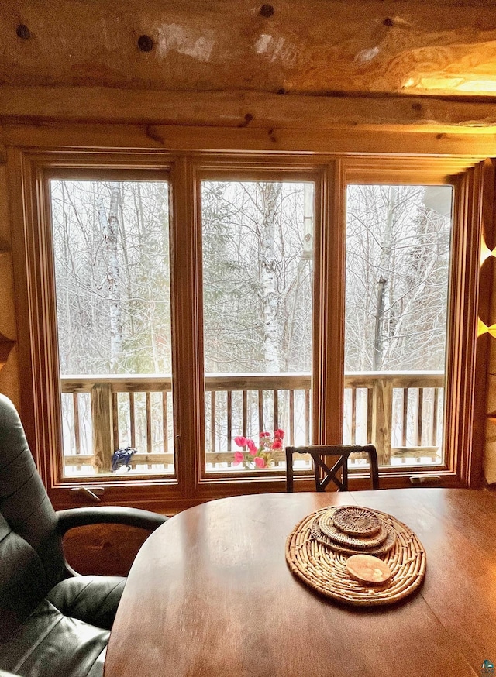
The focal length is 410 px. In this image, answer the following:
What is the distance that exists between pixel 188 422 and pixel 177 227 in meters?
0.96

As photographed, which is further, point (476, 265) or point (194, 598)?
point (476, 265)

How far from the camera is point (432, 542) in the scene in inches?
47.4

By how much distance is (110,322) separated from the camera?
2027 mm

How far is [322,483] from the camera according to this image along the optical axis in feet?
5.70

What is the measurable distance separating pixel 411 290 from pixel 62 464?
2012 mm

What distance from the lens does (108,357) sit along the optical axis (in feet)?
6.73

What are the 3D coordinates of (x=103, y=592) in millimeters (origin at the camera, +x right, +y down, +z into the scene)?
(-474, 833, 1332)

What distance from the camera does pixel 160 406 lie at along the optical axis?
2.13 meters

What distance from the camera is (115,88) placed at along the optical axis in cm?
172

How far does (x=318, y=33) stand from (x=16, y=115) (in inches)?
51.2

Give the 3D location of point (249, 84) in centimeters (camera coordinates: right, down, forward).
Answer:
(1, -110, 176)

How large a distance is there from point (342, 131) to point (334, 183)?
0.23 meters

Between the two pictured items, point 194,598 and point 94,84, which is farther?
point 94,84

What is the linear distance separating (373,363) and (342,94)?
4.29 ft

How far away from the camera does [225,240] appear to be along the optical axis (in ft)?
6.64

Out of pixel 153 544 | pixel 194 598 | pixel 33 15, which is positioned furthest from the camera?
pixel 33 15

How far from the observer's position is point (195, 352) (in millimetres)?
2021

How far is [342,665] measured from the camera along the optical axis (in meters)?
0.79

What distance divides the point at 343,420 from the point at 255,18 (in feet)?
6.02

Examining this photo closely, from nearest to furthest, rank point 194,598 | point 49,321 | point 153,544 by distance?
1. point 194,598
2. point 153,544
3. point 49,321

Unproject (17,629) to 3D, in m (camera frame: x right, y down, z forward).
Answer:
(-0.68, 0.86, 1.20)

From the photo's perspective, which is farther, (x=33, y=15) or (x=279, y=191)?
(x=279, y=191)
